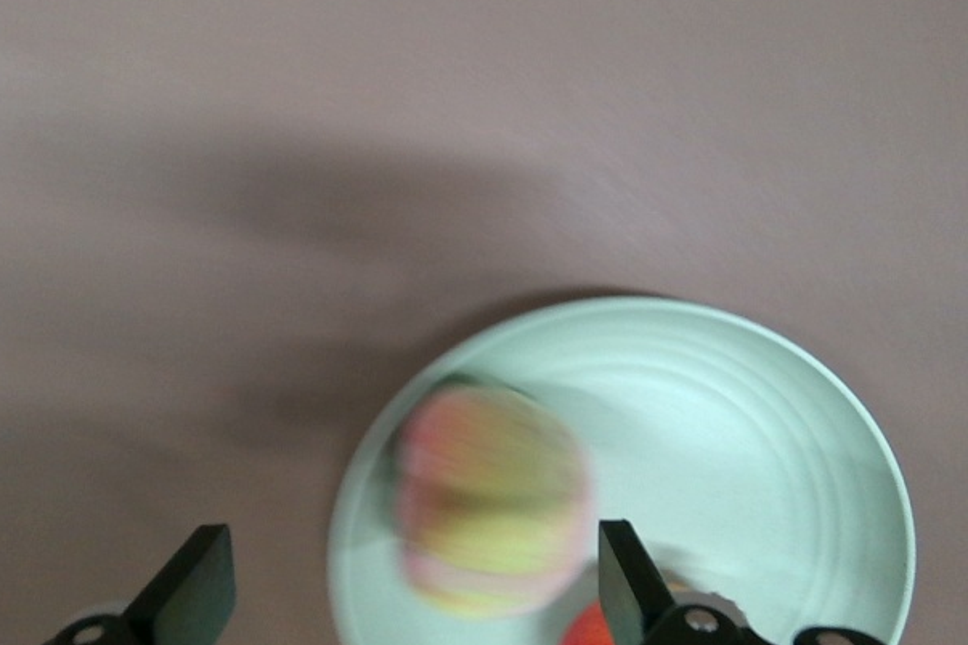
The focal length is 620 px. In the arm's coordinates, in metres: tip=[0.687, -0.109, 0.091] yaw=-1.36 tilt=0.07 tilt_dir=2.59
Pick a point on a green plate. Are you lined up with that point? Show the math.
Green plate: pixel (755, 478)
Going straight down, the gripper lands at: (434, 451)
Gap right in the picture ~ 0.134 m
Gap up in the picture ~ -0.030 m
Picture right, in the arm's axes = (cos(yaw), sin(yaw)) = (cos(-1.36), sin(-1.36)) = (0.209, -0.978)
Picture up, in the arm's axes = (-sin(yaw), cos(yaw)) = (0.978, 0.209)
Move = gap right * picture right + gap up * picture up = 0.134 * (0.209, -0.978) + (-0.030) * (0.978, 0.209) = (-0.001, -0.137) m
Goal = tip + move = (0.687, -0.109) + (-0.001, -0.137) = (0.686, -0.246) m
Distance to move = sqrt((-0.001)**2 + (-0.137)**2) = 0.137 m
Lined up (within 0.02 m)? 0.137 >= 0.02, so no
